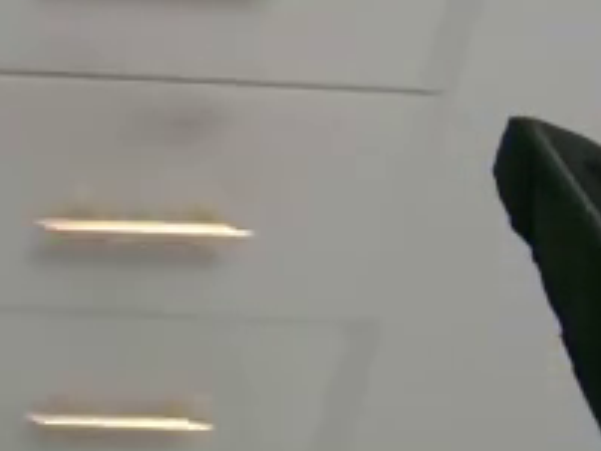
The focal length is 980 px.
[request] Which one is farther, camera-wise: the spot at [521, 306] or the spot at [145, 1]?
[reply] the spot at [521, 306]
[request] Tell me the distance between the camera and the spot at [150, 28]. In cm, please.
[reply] 66.8 cm
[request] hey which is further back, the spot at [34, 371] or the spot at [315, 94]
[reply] the spot at [34, 371]
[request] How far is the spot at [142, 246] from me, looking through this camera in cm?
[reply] 78.8 cm
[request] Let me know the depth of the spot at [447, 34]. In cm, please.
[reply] 73.3 cm
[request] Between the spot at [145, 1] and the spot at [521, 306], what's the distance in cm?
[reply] 45.8 cm
